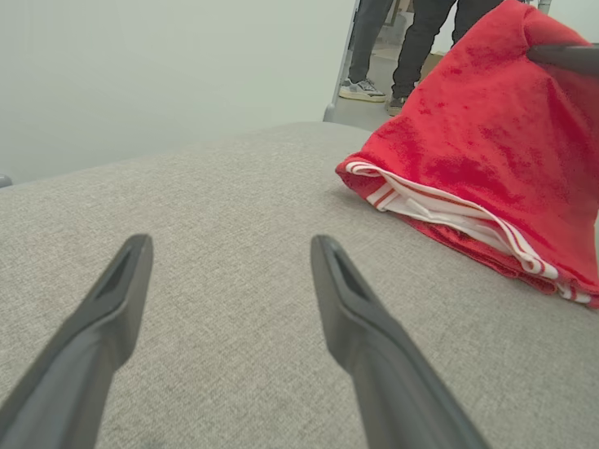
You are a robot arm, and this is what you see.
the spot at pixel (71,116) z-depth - 0.588 metres
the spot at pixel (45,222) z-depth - 0.236 metres
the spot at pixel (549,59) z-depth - 0.326 metres
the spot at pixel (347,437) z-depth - 0.161 metres
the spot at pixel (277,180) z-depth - 0.359 metres
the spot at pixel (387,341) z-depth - 0.078 metres
